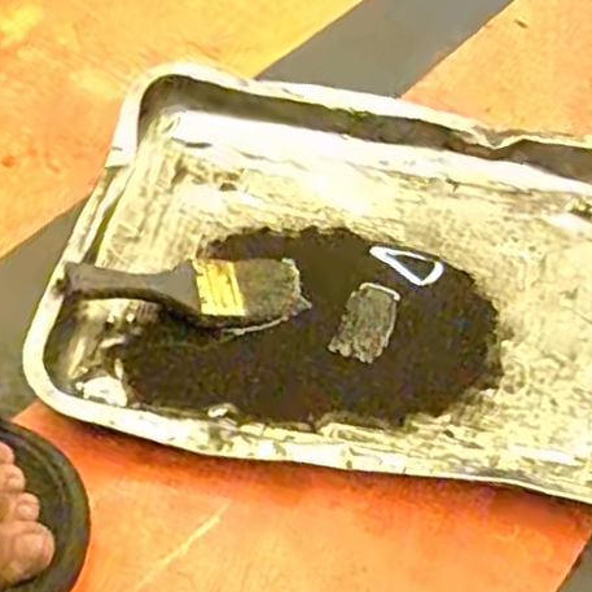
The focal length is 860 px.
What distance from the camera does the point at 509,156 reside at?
0.63 m

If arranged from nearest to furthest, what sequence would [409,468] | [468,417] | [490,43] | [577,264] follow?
[409,468] → [468,417] → [577,264] → [490,43]

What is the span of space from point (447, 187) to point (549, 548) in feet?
0.88

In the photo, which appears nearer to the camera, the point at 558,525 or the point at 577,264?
the point at 558,525

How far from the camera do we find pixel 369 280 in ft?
1.95

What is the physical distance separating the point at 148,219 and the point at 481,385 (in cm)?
25.0

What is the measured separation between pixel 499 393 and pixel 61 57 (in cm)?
43.8

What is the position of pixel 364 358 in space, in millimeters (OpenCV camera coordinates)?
(44, 40, 554)

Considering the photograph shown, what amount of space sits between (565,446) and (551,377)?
50 mm

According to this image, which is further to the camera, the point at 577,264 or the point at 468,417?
the point at 577,264

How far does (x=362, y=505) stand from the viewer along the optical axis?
0.49 m

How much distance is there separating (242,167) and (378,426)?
22.3cm

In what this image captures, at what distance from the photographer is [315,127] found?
0.64 metres

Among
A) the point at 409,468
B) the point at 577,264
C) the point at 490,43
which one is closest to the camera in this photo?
the point at 409,468

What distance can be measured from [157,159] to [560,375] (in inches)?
12.38

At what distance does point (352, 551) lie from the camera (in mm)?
476

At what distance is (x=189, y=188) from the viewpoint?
0.62 meters

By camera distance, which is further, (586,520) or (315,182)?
(315,182)

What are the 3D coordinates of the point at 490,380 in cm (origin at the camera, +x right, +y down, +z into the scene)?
(12.4, 5.4, 54.9)

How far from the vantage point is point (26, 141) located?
658 millimetres

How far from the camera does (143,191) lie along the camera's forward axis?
60.6cm

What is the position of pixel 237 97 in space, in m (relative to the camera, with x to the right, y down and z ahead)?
(-0.043, -0.145, 0.635)

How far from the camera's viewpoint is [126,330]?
0.55 m
